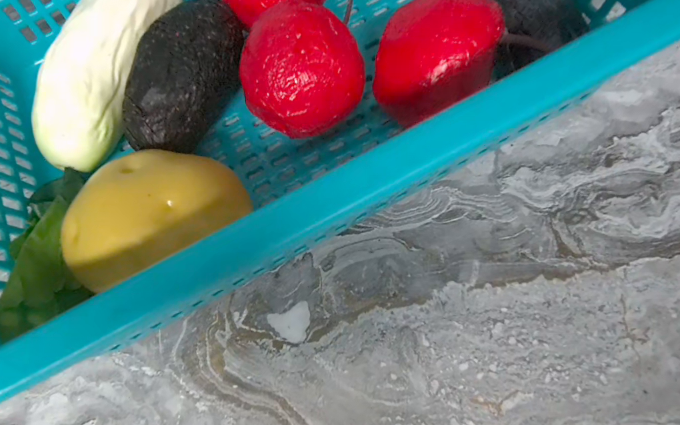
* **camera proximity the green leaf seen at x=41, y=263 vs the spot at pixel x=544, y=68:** spot at pixel x=544, y=68
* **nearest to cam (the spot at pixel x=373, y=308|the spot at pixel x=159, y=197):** spot at pixel x=159, y=197
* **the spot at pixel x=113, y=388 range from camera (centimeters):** 20.8
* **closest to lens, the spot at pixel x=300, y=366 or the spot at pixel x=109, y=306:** spot at pixel x=109, y=306
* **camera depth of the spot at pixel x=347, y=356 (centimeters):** 20.7
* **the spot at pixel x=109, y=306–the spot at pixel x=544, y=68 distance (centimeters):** 13.1
